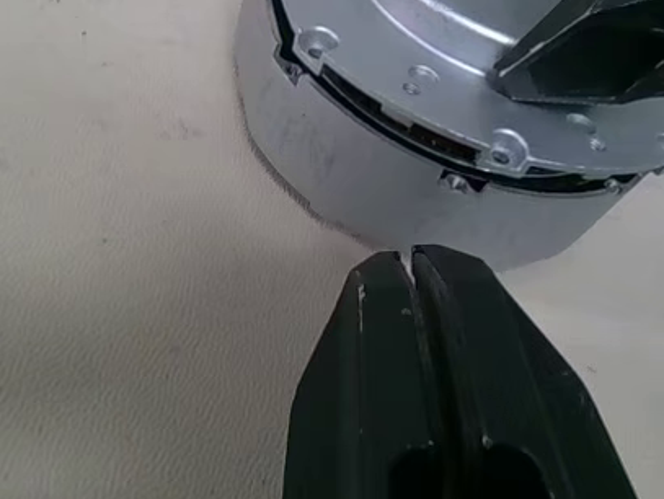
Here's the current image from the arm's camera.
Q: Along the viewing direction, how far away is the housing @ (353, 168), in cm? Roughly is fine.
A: Looks like 12 cm.
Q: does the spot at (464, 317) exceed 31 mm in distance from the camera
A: Yes.
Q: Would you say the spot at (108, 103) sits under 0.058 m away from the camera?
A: No.
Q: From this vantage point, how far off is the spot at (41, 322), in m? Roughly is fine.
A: Its depth is about 0.11 m.
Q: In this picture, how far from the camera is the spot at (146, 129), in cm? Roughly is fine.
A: The spot at (146, 129) sits about 13 cm away.
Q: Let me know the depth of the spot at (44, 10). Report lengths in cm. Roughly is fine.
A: Around 14 cm.
